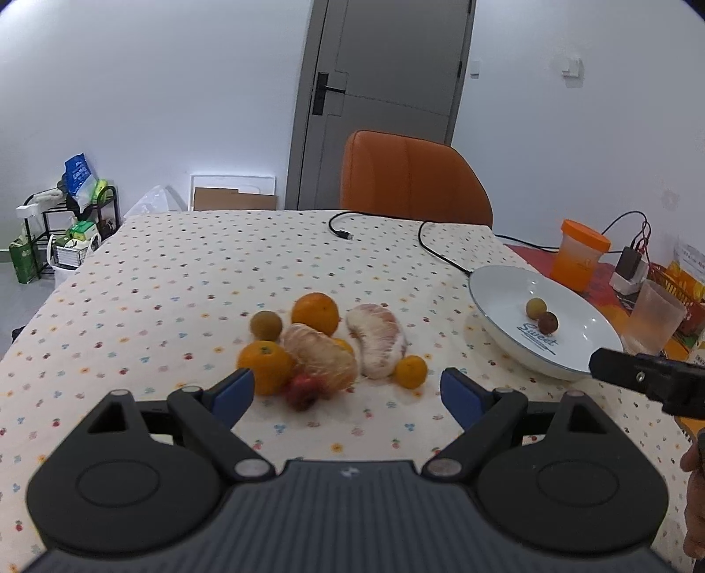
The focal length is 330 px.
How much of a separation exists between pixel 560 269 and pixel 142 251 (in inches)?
26.17

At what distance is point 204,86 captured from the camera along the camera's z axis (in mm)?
1295

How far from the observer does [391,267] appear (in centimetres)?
42.6

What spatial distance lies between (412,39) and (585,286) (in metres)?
1.60

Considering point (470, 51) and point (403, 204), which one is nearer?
point (403, 204)

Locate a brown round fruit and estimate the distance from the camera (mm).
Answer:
[265,325], 261 mm

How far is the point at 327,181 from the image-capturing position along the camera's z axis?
1708mm

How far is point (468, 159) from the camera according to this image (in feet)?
5.07

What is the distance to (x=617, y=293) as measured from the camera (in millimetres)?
533

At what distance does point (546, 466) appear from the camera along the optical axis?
5.3cm

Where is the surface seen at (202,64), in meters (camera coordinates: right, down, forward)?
(-0.739, -1.156, 1.229)

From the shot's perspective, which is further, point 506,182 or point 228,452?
point 506,182

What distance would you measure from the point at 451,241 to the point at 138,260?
484 mm

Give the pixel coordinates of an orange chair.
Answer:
(414, 181)

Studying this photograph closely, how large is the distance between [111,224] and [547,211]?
214.8cm

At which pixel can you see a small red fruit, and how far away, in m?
(302, 391), 0.206 m

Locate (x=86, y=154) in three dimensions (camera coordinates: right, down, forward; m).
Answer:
(-1.486, -0.789, 1.270)

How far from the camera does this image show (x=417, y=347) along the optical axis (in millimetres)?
290

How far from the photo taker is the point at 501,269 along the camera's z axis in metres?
0.39

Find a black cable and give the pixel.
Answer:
(423, 247)

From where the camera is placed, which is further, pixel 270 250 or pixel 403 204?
pixel 403 204
